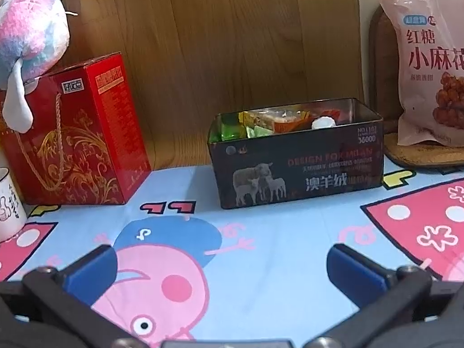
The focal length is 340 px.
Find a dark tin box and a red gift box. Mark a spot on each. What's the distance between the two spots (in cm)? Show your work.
Dark tin box: pixel (297, 171), depth ≈ 37.3 cm
Red gift box: pixel (74, 135), depth ≈ 41.5 cm
Gap in the image plane ≈ 28.7 cm
Depth gap = 41.5 − 37.3 = 4.2 cm
Distance = √(gap in the image plane² + depth gap²) = √(28.7² + 4.2²) = 29.0 cm
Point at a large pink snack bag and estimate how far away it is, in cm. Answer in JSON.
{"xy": [452, 63], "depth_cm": 37.5}
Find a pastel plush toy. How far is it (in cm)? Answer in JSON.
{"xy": [16, 41], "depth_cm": 34.6}
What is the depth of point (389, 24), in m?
0.43
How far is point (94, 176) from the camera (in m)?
0.44
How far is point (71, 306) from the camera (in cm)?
7.0
